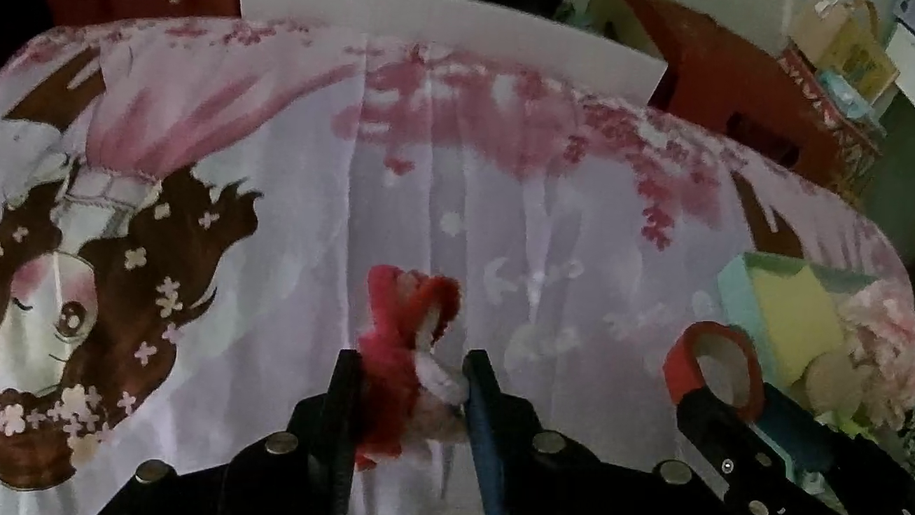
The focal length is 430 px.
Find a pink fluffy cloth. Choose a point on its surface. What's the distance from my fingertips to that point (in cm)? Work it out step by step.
Where the fingertips would meet: pixel (407, 365), depth ≈ 13.1 cm
Pink fluffy cloth: pixel (411, 399), depth ≈ 10.3 cm
Ahead = object depth − fingertip depth = 10.3 − 13.1 = -2.8 cm
Right of the fingertips ≈ 0.1 cm
Down from the fingertips ≈ 0.2 cm
Straight-line distance = √(ahead² + right² + down²) = √((-2.8)² + 0.1² + 0.2²) = 2.8 cm
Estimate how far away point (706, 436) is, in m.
0.114
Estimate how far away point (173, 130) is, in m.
0.233
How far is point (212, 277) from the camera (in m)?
0.182
